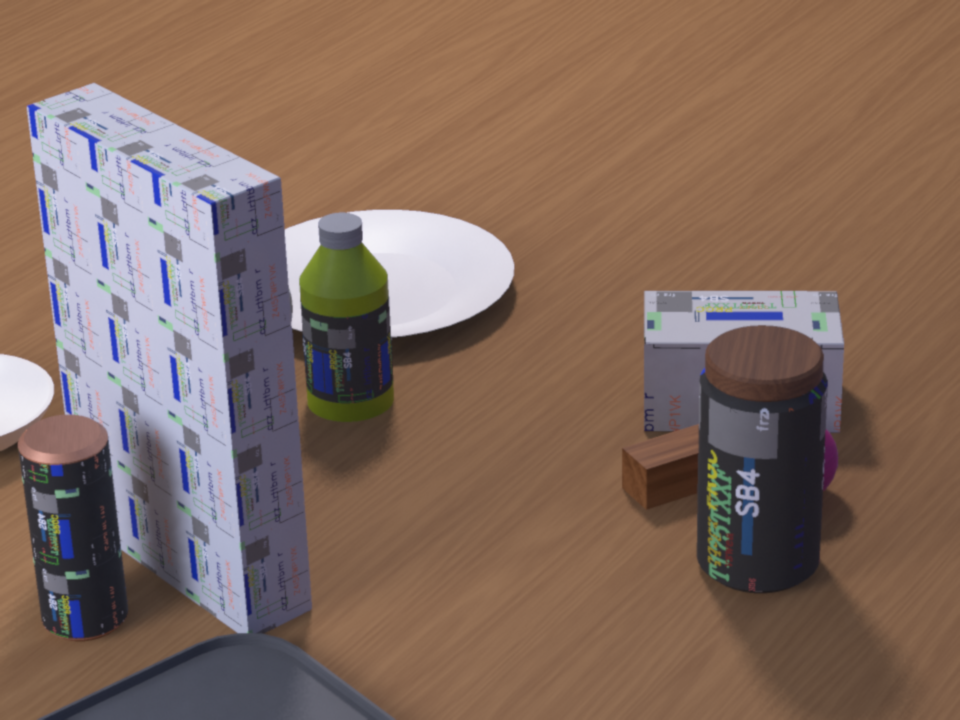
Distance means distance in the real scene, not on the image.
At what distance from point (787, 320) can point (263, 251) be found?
0.444 m

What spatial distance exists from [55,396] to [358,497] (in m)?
0.263

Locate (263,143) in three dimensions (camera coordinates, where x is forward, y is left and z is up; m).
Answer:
(2.186, 0.184, 0.184)

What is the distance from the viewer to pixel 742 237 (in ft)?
6.591

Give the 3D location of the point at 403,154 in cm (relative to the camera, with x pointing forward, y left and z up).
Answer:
(215.9, 6.4, 17.3)

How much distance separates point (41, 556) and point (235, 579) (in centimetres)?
11.6

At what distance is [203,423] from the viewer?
1506mm

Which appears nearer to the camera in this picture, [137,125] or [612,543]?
[137,125]

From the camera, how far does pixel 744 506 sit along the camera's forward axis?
1.552m

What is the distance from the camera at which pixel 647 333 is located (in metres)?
1.735

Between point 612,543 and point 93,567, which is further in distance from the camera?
point 612,543

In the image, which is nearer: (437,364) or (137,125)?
(137,125)

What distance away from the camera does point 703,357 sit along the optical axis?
1727 millimetres

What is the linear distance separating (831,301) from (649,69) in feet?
1.919

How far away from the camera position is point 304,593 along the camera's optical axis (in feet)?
5.168

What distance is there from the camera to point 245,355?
4.825ft

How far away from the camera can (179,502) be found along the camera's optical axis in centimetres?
156.4
